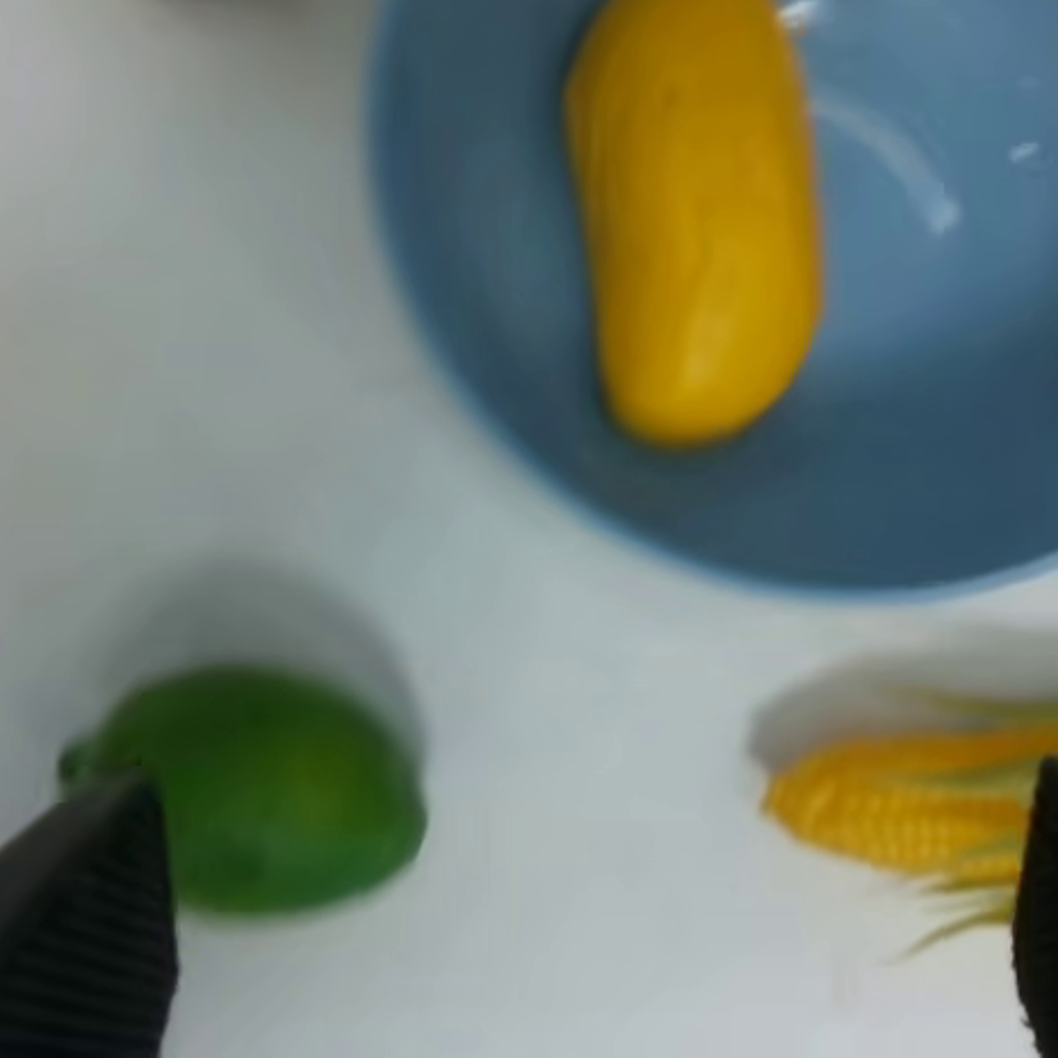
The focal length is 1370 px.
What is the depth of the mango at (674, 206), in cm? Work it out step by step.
True size ≈ 5.0 cm
Edge pixels: (584, 219), (817, 186)
Apparent size = √((817 - 584)² + (219 - 186)²) = 235 px
Distance from the camera = focal length × true size / apparent size = 1370 × 5.0 / 235 = 29.1 cm
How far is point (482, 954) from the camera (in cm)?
34.8
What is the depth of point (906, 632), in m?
0.344
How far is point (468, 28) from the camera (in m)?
0.296
